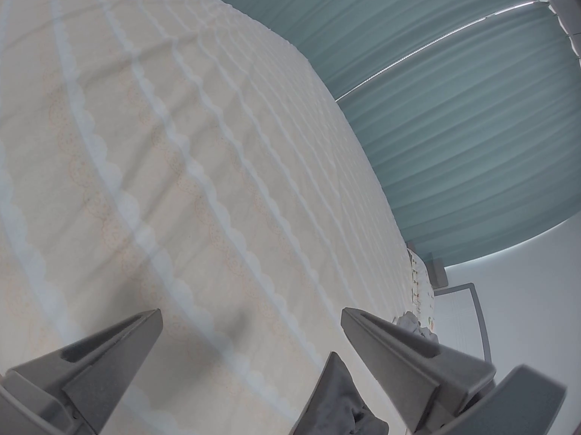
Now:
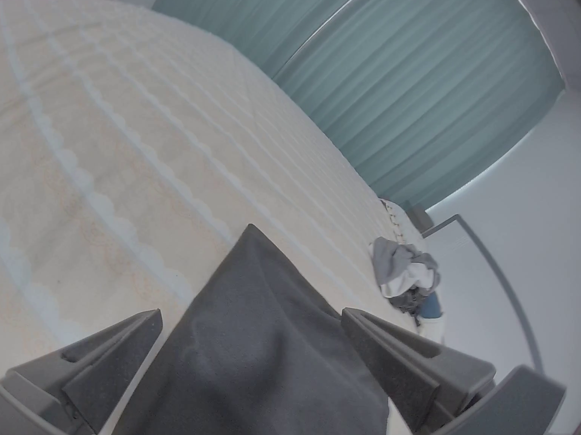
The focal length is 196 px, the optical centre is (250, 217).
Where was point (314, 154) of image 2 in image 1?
[372, 221]
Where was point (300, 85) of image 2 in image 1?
[362, 114]
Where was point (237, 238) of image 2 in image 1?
[327, 365]
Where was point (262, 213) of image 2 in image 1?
[342, 334]
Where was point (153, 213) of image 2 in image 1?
[288, 371]
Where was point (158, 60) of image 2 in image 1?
[267, 119]
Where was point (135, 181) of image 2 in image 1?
[277, 346]
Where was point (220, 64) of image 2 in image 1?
[308, 104]
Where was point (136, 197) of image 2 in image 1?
[278, 362]
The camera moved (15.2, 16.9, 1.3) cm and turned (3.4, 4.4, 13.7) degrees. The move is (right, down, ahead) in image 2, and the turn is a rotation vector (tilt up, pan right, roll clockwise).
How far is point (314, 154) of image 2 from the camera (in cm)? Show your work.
Match in image 1: (372, 221)
Lens distortion: too large to triangulate
Depth by eye ~ 61.8 cm
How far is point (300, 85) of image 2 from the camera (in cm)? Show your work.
Match in image 1: (362, 114)
Lens distortion: too large to triangulate
Depth by eye ~ 133.4 cm
